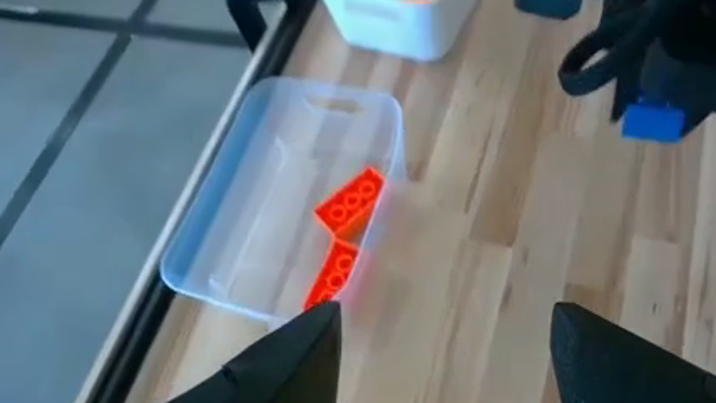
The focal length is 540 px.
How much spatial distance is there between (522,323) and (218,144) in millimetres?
330

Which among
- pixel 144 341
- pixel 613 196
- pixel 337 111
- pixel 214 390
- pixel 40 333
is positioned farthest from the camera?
pixel 40 333

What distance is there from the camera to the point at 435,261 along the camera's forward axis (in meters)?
0.43

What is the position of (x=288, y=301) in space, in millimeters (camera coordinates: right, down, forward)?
(-56, 83, 447)

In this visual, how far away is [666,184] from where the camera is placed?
41.7 centimetres

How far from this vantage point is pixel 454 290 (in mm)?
418

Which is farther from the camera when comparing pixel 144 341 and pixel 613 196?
pixel 144 341

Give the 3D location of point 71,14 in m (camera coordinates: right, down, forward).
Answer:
(-1.108, -0.723, 2.248)

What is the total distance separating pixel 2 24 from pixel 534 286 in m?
2.55

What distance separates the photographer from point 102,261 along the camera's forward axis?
158.3 cm

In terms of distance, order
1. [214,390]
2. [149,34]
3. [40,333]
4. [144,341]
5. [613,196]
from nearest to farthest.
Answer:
1. [214,390]
2. [613,196]
3. [144,341]
4. [40,333]
5. [149,34]

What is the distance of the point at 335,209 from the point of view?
45.5cm

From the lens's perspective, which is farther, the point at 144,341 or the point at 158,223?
the point at 158,223

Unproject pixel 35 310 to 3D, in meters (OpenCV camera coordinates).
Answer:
(-0.888, 0.305, 1.557)

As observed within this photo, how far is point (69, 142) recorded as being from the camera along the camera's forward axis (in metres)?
1.87

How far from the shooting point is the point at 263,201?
50.3 centimetres

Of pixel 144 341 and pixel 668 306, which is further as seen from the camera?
pixel 144 341

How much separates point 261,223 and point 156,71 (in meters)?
1.64

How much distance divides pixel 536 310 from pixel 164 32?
1971 millimetres

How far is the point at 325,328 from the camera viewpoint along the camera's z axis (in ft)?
0.29

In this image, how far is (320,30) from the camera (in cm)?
60.0

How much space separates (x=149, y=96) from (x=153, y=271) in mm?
1557

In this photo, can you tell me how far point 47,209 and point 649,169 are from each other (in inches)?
69.57
